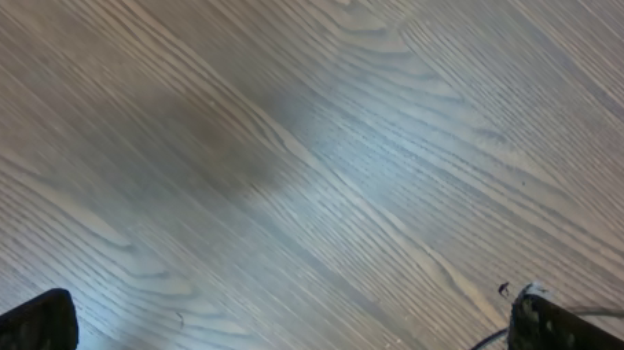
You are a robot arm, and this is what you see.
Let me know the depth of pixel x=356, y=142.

~39.1 cm

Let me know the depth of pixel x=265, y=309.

~40.3 cm

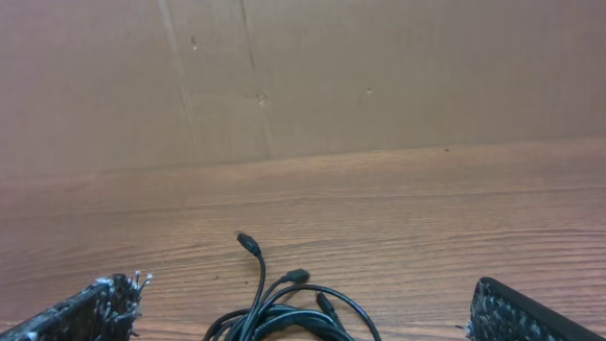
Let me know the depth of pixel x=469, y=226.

~39.0 cm

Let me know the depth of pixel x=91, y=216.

~54.9 cm

